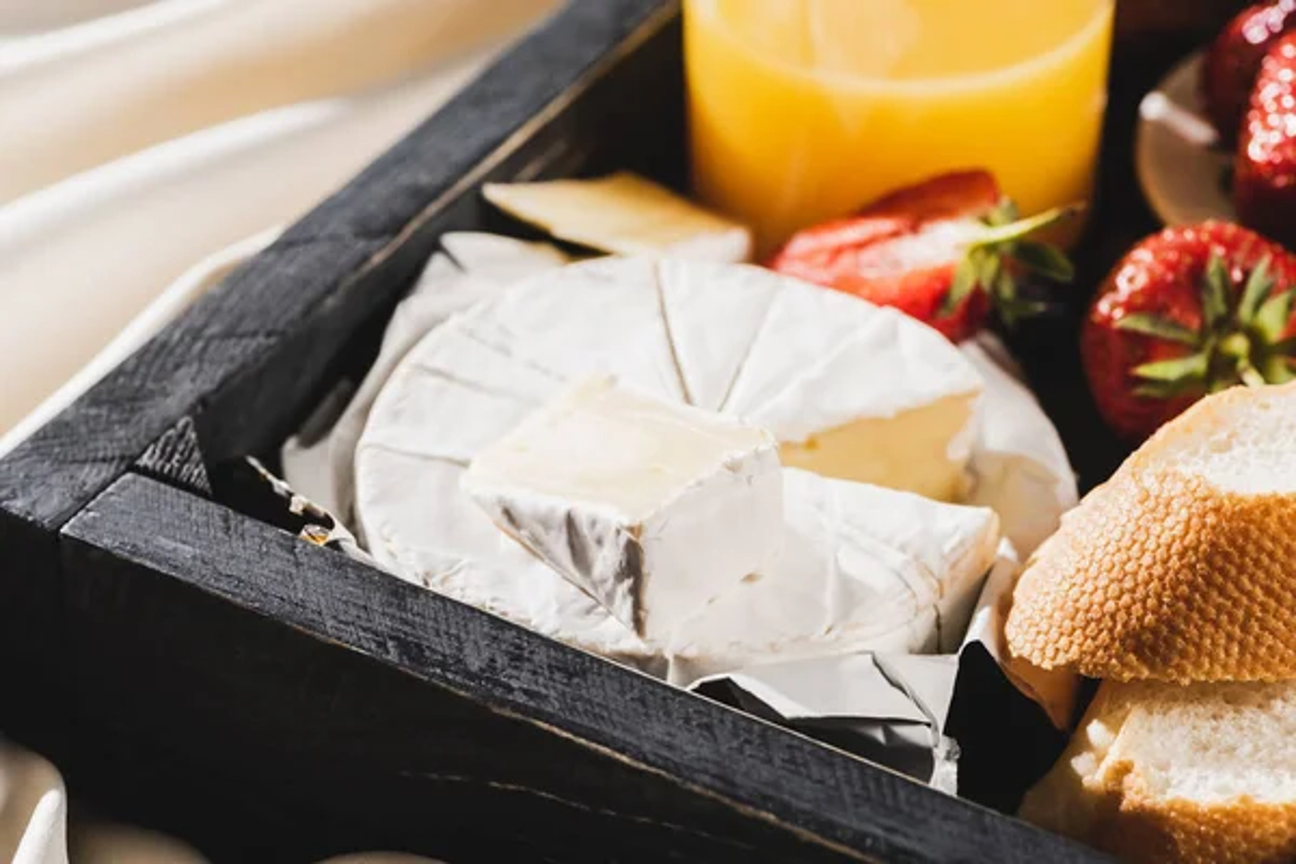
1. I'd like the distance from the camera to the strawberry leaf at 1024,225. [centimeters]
45.1
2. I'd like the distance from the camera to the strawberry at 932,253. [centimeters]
45.7
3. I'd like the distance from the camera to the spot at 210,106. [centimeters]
53.5
